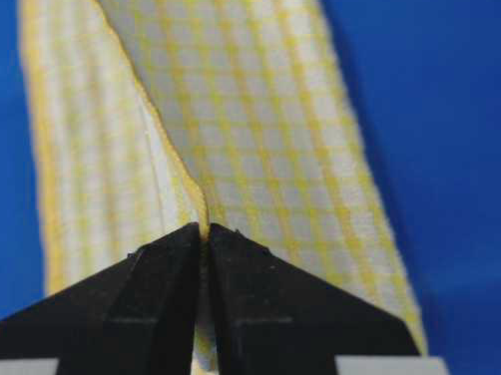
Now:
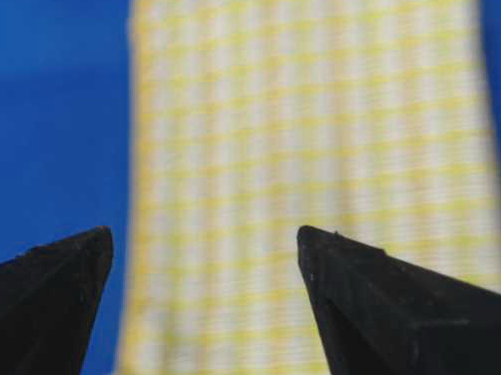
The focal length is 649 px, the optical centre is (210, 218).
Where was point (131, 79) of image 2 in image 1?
[32, 101]
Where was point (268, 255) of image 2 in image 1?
hidden
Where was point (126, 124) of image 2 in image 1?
[29, 141]
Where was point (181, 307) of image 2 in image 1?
hidden
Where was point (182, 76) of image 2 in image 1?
[77, 94]
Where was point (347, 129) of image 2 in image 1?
[226, 128]
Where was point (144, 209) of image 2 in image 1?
[47, 217]
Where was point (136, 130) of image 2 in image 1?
[38, 146]
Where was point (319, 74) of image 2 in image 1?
[200, 83]
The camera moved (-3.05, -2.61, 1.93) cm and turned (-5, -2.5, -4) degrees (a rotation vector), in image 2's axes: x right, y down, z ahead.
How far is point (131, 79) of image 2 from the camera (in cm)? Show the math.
Match in image 1: (32, 101)
Lens distortion: small
Corrected for the turn = (32, 101) rotated by (5, 2.5, 4) degrees = (69, 32)
Shift in x = 69 - 131 = -62 px
Pixels from centre = 69 - 210 = -141 px
Depth = (focal length · move right - pixels from centre · move ahead) / shift = (649 · (-3.05) - (-141) · 1.93) / (-62) = (-1979.45 - (-272.13)) / (-62) = -1707.32 / (-62) = 27.5 cm
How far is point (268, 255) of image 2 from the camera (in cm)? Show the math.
Match in image 1: hidden, so can't triangulate
Depth by eye ≈ 24.4 cm
